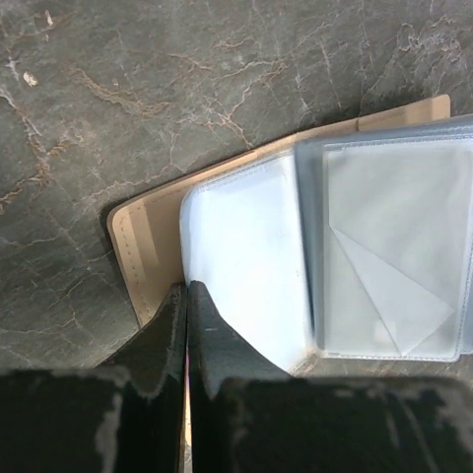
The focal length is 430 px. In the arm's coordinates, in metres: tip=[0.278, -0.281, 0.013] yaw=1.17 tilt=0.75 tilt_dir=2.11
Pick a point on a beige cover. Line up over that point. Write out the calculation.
Beige cover: at (144, 229)
Spot straight below the gripper: (180, 285)
Gap right in the picture ≈ -0.015 m
Gap up in the picture ≈ 0.024 m
Picture right, in the arm's axes = (cos(yaw), sin(yaw)) = (cos(1.17), sin(1.17)) = (0.390, 0.921)
Picture up, in the arm's axes = (-sin(yaw), cos(yaw)) = (-0.921, 0.390)
Move = gap right * picture right + gap up * picture up = -0.015 * (0.390, 0.921) + 0.024 * (-0.921, 0.390) = (-0.028, -0.004) m
Goal = tip + move = (0.278, -0.281) + (-0.028, -0.004) = (0.250, -0.285) m
Distance to move = sqrt((-0.028)^2 + (-0.004)^2) = 0.028 m
Lined up before the move (within 0.02 m)? 0.028 >= 0.02, so no
